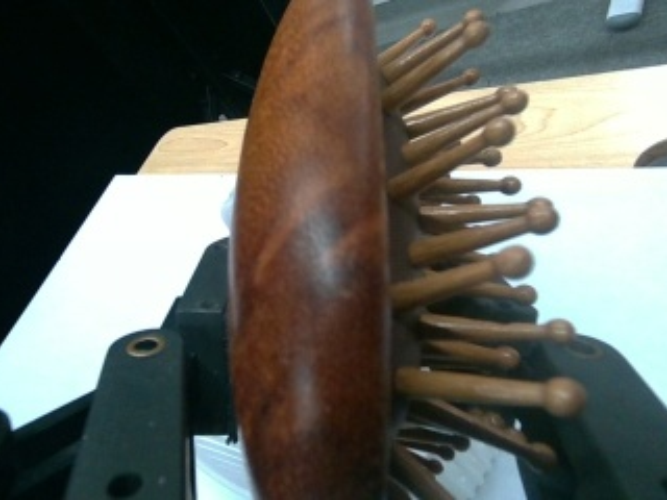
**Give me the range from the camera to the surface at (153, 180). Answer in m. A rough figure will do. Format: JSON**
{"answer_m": 0.49}

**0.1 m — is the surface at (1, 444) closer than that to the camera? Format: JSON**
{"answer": true}

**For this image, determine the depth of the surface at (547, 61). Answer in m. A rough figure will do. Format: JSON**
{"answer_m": 1.12}

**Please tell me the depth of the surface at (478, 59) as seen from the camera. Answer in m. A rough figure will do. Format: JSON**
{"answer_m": 1.24}

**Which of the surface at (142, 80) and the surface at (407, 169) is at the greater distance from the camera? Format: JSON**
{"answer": "surface at (142, 80)"}

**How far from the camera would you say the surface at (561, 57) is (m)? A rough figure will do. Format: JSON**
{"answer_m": 1.11}

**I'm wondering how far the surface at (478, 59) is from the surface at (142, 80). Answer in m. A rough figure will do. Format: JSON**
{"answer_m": 0.93}

